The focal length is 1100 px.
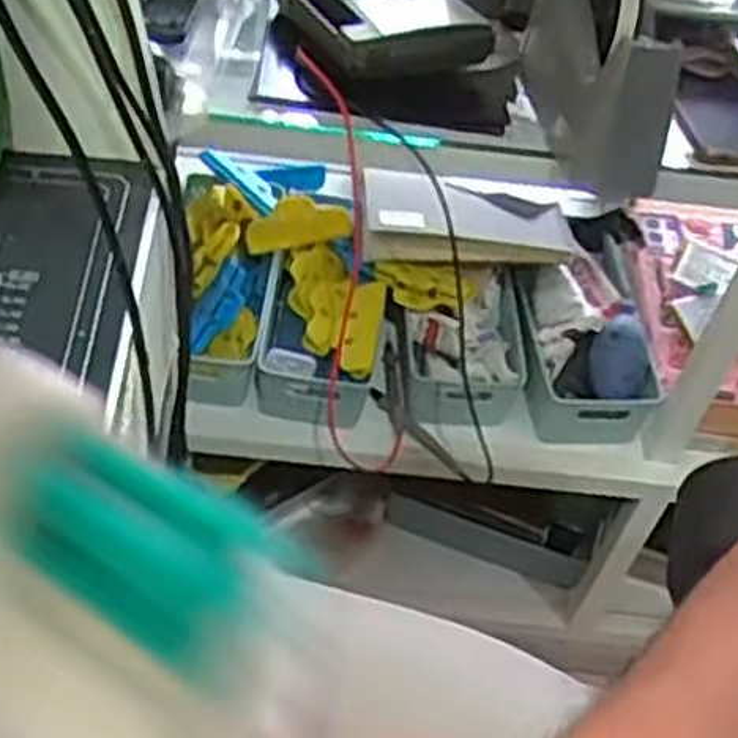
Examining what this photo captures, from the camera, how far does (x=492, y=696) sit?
1.878 feet

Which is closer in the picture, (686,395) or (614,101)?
(614,101)

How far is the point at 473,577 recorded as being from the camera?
1.27 meters

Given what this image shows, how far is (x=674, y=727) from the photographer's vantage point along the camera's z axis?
223 mm

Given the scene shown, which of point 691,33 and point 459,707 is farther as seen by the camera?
point 691,33

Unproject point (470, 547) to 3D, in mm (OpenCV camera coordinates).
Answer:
(115, 203, 1262)

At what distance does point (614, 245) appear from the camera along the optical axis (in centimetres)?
111.6

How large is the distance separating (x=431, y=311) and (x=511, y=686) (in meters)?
0.49

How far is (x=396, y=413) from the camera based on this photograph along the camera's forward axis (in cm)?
102.0

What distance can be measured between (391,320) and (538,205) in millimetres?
183

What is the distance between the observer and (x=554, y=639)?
1.27m

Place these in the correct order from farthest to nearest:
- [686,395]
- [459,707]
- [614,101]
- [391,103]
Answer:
[686,395]
[391,103]
[614,101]
[459,707]

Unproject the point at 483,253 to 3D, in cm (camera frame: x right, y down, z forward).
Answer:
(10.6, -10.8, 103.2)

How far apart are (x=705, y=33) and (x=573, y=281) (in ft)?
0.84

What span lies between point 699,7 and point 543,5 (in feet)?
0.57

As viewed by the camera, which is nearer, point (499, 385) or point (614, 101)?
point (614, 101)

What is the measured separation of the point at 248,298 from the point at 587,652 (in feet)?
1.89

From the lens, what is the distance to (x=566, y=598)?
1264mm

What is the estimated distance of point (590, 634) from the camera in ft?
4.16

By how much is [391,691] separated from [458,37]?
20.04 inches

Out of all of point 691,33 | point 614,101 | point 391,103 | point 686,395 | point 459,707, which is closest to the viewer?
point 459,707

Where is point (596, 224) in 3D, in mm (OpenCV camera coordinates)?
(226, -144, 1113)

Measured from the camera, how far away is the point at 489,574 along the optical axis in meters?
1.27
